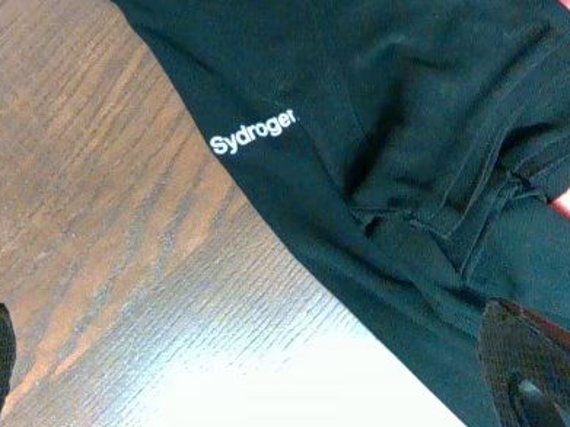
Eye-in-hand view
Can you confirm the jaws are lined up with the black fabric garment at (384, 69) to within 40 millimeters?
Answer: No
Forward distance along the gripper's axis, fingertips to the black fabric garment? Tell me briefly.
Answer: The black fabric garment is 224 millimeters ahead.
